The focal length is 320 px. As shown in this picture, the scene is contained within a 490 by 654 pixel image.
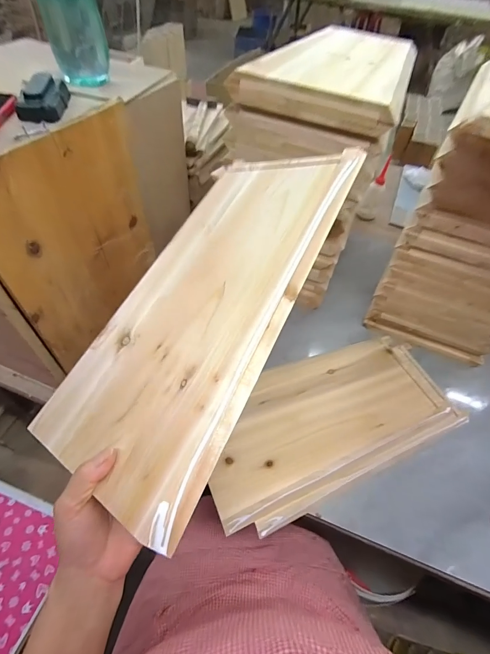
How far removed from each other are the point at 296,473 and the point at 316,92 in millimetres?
539

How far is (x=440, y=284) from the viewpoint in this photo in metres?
0.592

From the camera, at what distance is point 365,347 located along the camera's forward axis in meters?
0.648

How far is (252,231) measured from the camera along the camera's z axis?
38.4cm

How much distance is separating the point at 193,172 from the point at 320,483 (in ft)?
2.268

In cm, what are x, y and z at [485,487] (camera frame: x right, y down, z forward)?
(40.5, 27.1, 50.0)

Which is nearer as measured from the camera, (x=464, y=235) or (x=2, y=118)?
(x=2, y=118)

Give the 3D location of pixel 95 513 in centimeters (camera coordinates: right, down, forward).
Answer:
(-13.3, 16.8, 27.0)

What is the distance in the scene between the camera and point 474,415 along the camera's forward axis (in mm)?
576

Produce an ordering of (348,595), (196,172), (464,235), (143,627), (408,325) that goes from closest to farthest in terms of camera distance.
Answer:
(143,627), (348,595), (464,235), (408,325), (196,172)

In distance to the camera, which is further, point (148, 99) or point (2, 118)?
point (148, 99)

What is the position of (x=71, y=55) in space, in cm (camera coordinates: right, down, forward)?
(-23.9, -36.8, 49.3)

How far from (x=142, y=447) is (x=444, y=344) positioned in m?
0.648

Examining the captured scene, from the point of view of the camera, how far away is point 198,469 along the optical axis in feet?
0.822

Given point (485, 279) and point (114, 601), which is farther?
point (485, 279)

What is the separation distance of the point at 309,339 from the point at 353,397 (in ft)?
0.603

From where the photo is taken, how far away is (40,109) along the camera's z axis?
446mm

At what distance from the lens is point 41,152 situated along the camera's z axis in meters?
0.410

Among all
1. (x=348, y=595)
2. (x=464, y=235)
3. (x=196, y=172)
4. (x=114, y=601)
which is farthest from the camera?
(x=196, y=172)

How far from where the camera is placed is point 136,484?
0.846ft

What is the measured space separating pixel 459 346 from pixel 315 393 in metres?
0.333

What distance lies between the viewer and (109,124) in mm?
484

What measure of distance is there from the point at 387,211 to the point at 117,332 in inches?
38.23
